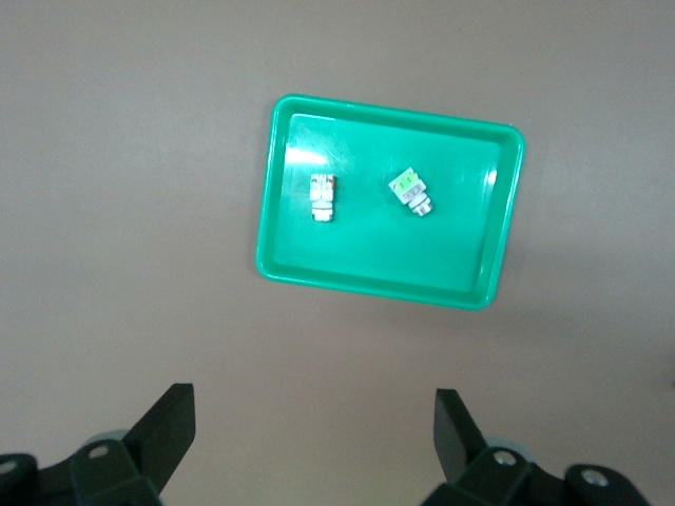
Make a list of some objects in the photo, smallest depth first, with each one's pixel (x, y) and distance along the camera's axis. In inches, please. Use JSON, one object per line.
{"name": "white plastic connector", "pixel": [322, 186], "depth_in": 21.2}
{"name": "white plastic connector", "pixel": [407, 187], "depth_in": 21.4}
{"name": "green plastic tray", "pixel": [373, 245], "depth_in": 23.1}

